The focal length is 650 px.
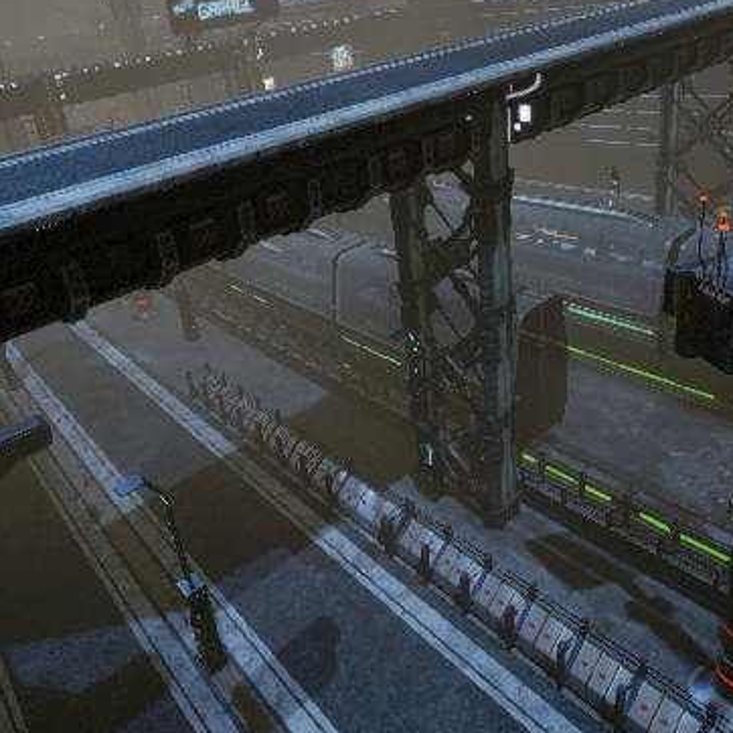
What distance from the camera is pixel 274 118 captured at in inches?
393

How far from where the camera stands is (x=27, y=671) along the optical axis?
1612 centimetres

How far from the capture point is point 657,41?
1535cm

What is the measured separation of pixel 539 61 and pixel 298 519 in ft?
45.3

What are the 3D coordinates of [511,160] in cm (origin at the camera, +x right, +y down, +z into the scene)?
(1004, -1466, 4526)

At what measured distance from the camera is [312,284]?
3028 cm

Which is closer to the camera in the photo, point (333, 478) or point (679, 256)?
point (333, 478)

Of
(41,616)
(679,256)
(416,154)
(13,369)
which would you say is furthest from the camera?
(13,369)

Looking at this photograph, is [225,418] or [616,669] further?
[225,418]

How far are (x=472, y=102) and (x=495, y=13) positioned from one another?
3493 centimetres

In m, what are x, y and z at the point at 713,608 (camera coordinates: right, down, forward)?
(7.50, 5.10, 16.40)

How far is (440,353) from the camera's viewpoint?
56.9 feet

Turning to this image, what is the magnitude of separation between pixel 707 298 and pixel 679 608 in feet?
30.9

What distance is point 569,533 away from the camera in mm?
18588

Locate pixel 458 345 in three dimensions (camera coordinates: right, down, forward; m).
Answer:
(2.35, -0.70, 17.66)

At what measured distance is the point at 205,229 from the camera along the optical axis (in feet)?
29.7

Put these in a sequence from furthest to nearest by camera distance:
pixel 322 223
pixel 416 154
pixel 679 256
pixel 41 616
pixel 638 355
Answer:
pixel 322 223
pixel 638 355
pixel 679 256
pixel 41 616
pixel 416 154

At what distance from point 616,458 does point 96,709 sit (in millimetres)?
16408

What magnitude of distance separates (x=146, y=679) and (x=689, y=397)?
1962 centimetres

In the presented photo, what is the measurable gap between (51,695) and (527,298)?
20490 millimetres

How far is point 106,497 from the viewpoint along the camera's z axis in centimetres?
2110

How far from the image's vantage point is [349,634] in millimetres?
16487

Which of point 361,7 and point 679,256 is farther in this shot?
point 361,7
